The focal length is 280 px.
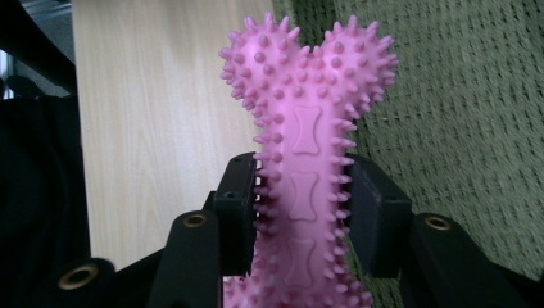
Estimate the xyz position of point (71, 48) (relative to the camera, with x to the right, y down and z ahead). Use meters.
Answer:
(-0.835, -0.440, 1.152)

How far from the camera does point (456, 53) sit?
0.266 metres

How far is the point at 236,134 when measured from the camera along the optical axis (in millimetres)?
287

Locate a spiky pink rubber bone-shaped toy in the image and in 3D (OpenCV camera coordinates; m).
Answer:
(308, 173), at (0.010, 0.006, 0.076)

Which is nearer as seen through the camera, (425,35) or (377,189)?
(377,189)

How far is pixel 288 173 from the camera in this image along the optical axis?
0.254 ft

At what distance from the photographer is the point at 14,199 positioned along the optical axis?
32.9 centimetres

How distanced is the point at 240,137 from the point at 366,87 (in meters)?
0.216

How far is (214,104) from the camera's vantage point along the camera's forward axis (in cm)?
29.7

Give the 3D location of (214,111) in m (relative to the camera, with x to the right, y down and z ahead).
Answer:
(-0.060, -0.045, 0.295)

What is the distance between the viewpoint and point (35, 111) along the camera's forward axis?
1.351ft

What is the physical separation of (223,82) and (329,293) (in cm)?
26.0

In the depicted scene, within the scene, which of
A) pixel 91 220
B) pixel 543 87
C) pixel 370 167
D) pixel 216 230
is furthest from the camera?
pixel 91 220

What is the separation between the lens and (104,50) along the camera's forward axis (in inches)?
12.94

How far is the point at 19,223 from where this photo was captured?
1.062 feet

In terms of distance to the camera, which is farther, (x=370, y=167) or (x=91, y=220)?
(x=91, y=220)

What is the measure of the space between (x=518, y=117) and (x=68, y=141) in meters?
0.532

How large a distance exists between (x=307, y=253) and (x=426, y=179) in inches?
8.56
